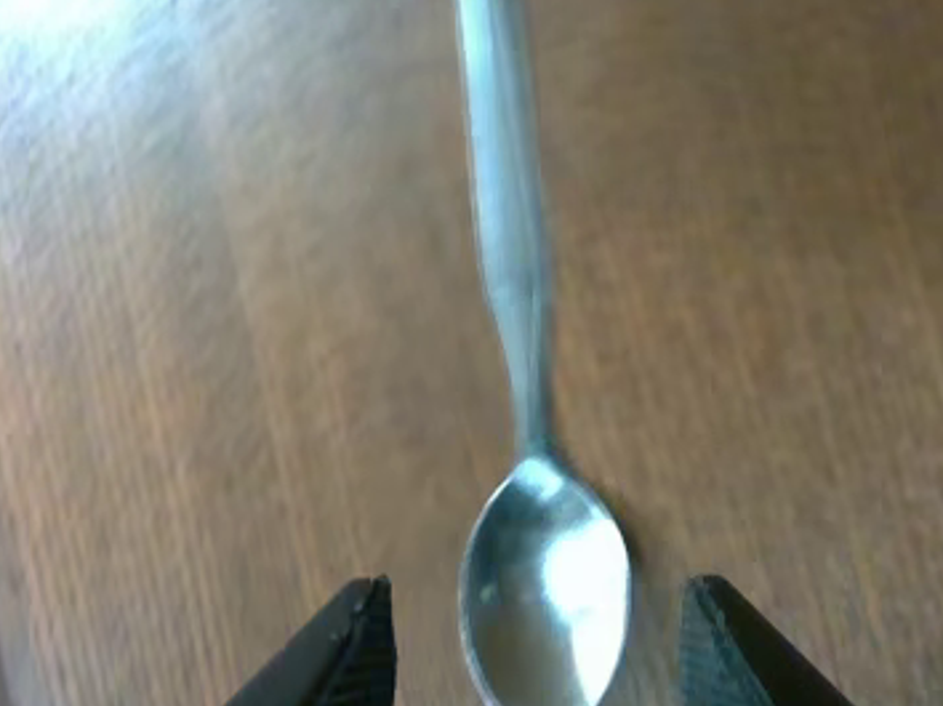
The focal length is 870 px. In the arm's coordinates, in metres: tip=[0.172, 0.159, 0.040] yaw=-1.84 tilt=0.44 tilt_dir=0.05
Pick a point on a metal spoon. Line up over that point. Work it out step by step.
Metal spoon: at (544, 574)
Going straight down, the gripper lands at: (583, 510)
Offset right in the image ≈ -0.007 m
Offset up in the image ≈ -0.010 m
Image right, in the arm's axes = (cos(yaw), sin(yaw)) = (cos(-1.84), sin(-1.84)) = (-0.266, -0.964)
Image up, in the arm's axes = (-sin(yaw), cos(yaw)) = (0.964, -0.266)
Move = offset right × image right + offset up × image up = -0.007 × (-0.266, -0.964) + (-0.010) × (0.964, -0.266) = (-0.008, 0.009) m
Target = tip + move = (0.172, 0.159) + (-0.008, 0.009) = (0.164, 0.168) m
Length of the move = √((-0.008)² + 0.009²) = 0.012 m
Already lined up (within 0.02 m)? 0.012 < 0.02, so yes
